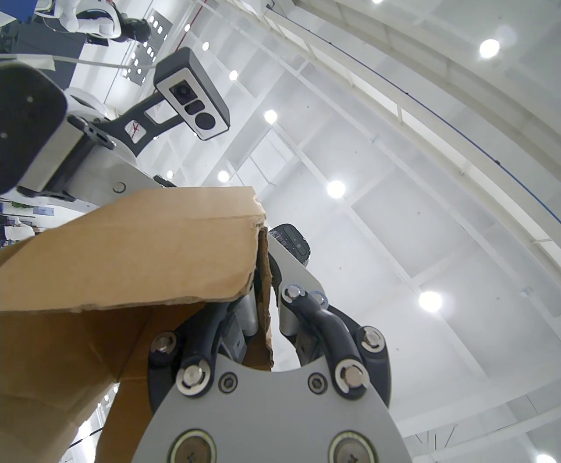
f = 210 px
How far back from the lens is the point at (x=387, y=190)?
4.6 m
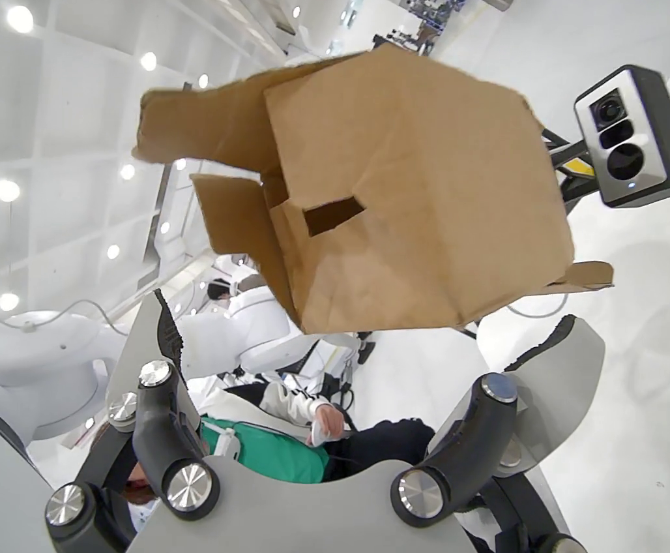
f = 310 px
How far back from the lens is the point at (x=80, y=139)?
3.0 m
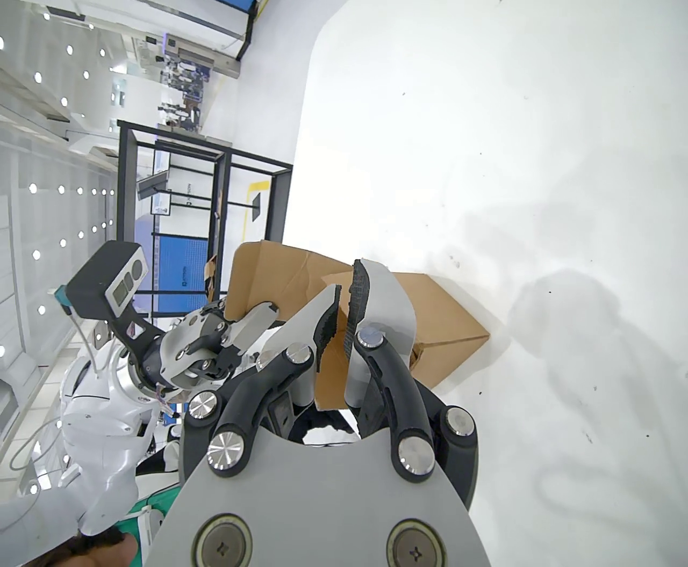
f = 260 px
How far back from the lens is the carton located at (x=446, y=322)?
0.2 m
